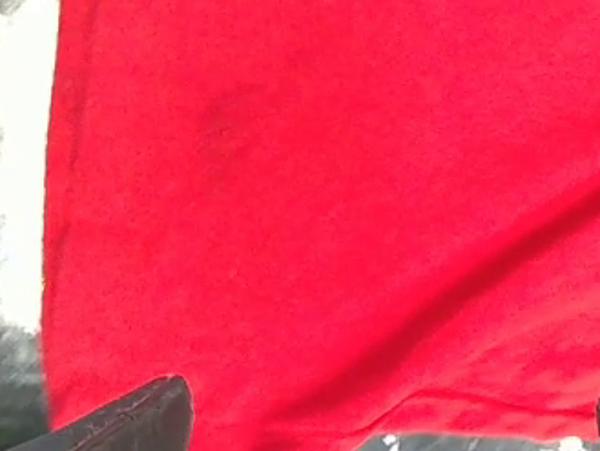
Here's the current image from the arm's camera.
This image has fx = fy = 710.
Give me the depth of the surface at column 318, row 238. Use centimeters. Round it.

Estimated at 25 centimeters.

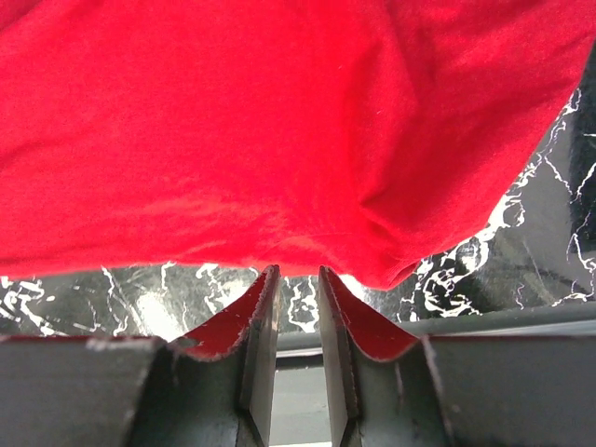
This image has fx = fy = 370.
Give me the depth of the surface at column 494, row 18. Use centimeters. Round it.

Estimated at 17 centimeters.

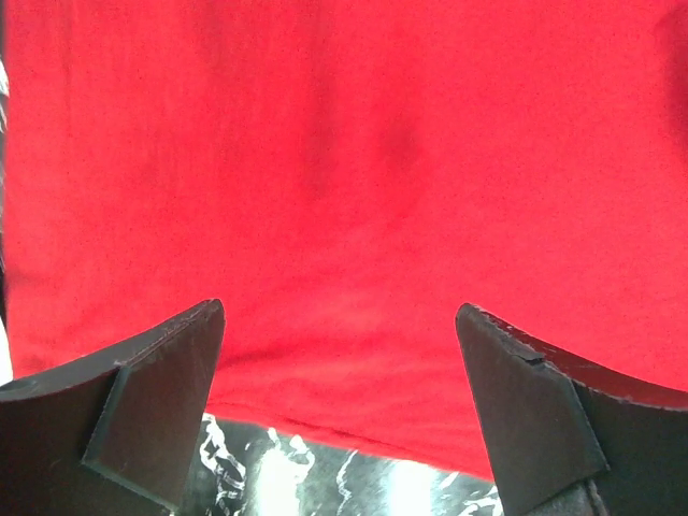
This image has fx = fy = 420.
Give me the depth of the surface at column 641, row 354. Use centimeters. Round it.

Estimated at 25 centimeters.

